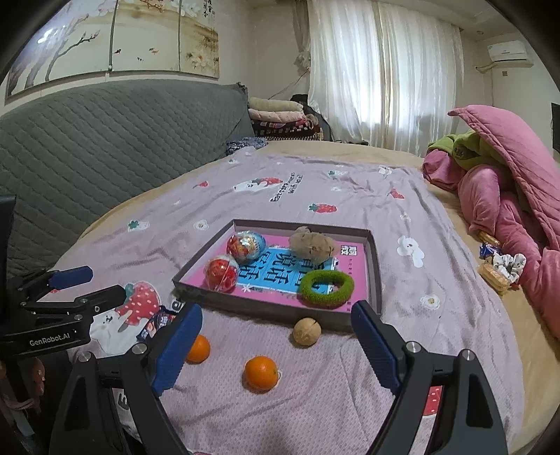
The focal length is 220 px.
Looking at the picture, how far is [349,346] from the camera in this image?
233mm

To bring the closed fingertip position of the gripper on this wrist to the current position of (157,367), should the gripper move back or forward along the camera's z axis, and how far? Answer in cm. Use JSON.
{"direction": "back", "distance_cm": 6.9}

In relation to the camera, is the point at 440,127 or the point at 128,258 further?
the point at 440,127

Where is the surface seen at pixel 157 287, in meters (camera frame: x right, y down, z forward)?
(-0.213, 0.074, 0.331)

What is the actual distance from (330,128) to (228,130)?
1.559 meters

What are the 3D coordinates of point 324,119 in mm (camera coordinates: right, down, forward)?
(588, -1572, 2329)

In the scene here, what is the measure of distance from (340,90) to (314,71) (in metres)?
0.420

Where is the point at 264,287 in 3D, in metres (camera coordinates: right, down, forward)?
(-0.021, 0.065, 0.327)

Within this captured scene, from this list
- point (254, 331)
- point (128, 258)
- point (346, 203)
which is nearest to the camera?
point (254, 331)

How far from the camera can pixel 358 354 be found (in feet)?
0.724

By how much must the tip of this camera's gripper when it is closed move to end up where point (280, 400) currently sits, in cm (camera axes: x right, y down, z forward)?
(0.1, 12.6, 5.4)

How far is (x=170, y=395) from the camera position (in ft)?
0.591

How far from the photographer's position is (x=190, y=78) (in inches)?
46.68

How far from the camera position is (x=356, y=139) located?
2.394 metres

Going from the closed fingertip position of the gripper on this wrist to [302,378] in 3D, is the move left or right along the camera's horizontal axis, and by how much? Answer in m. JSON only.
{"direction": "right", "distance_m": 0.026}

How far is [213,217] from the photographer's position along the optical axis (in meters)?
0.533

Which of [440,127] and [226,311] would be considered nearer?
[226,311]

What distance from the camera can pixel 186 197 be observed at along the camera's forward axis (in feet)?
2.207

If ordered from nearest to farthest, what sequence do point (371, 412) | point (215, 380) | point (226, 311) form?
point (371, 412), point (215, 380), point (226, 311)

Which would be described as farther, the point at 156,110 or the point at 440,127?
the point at 440,127

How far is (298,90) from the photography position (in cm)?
226.1

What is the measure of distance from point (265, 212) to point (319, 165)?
478mm

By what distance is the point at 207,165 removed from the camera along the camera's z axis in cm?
108.8

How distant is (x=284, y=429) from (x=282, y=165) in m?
0.936

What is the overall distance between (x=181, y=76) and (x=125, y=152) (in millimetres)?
940

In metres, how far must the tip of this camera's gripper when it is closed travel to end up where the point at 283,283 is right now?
0.204

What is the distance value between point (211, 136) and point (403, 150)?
7.846ft
